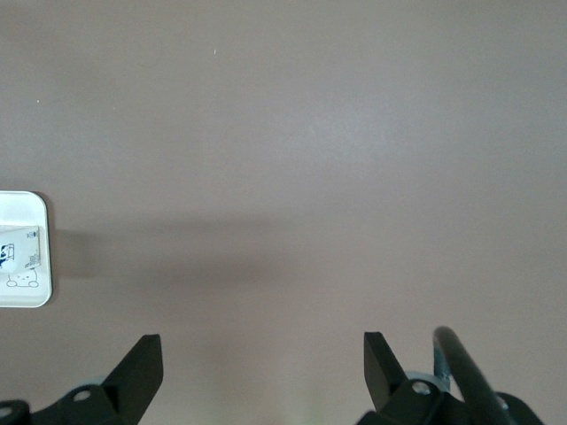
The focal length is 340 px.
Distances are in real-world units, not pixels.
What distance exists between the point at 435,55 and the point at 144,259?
0.634 meters

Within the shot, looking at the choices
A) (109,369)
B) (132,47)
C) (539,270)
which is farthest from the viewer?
(109,369)

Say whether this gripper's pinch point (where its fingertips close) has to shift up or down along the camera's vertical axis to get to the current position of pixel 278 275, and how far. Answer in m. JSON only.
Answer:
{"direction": "down", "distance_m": 0.056}

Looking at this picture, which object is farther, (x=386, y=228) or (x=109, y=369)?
(x=109, y=369)

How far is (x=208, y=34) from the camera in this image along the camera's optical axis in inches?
22.99

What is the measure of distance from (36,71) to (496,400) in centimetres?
76.9

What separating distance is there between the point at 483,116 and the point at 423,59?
0.145 m

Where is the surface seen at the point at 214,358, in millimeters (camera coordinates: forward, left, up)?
(665, 138, -281)

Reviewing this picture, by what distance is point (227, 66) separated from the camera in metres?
0.591

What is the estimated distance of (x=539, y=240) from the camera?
62.3 centimetres

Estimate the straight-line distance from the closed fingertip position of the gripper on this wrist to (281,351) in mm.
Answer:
538

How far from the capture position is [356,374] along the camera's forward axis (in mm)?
665

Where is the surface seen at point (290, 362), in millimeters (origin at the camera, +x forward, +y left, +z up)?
(664, -9, -289)

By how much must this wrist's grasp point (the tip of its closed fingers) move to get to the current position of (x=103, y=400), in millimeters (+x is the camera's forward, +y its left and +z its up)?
(-63, 44, 4)

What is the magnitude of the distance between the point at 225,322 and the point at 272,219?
0.220 m

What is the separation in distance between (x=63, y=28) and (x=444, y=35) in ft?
2.147

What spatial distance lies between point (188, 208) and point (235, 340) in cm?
26.8

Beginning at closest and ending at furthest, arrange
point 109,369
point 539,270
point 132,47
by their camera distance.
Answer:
point 132,47
point 539,270
point 109,369

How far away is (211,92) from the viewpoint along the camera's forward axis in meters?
0.597

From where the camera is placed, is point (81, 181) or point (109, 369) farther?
point (109, 369)

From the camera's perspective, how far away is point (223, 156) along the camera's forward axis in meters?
0.612

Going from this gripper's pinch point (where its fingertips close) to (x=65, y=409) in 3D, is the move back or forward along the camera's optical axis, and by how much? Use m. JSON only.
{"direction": "back", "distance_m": 0.066}

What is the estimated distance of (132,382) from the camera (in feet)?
0.393

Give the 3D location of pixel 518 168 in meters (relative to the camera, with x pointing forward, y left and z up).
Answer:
(0.606, -0.416, 0.081)

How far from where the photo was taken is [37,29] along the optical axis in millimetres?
588

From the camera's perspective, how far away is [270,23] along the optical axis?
580mm

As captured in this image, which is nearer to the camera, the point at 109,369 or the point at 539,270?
the point at 539,270
